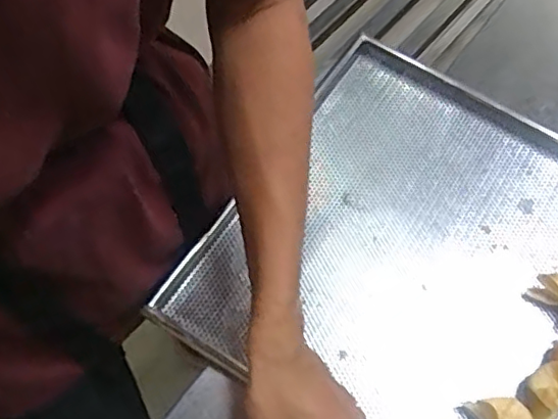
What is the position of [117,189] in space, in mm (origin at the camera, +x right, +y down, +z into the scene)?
(-121, -15, 466)

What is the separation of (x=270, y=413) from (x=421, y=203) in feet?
1.018

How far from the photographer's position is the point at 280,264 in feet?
1.447

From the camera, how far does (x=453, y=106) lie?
698 millimetres

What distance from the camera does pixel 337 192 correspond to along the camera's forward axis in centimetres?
65.5

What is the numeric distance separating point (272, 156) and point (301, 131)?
2.8 centimetres

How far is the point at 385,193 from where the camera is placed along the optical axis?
66.1cm

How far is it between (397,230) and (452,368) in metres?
0.154

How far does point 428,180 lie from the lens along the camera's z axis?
0.669 meters

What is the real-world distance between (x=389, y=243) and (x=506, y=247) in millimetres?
127

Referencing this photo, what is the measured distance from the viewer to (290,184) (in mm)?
441

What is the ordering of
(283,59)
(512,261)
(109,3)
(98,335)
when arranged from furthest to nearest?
(512,261), (98,335), (283,59), (109,3)

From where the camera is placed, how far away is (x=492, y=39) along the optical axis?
0.977 meters

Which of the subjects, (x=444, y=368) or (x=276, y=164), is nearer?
(x=276, y=164)

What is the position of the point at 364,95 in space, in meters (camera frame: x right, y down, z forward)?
(0.100, -0.132, 0.697)

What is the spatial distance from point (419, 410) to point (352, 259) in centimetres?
16.3

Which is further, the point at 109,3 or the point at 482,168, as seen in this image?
the point at 482,168

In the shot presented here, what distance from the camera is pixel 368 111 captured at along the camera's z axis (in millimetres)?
692

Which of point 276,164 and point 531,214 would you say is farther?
point 531,214

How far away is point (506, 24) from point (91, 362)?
809 millimetres

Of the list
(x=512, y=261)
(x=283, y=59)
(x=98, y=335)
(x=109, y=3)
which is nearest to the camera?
(x=109, y=3)

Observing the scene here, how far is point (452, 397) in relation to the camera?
560 mm

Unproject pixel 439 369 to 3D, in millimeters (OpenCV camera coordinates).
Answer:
(155, 154, 574)
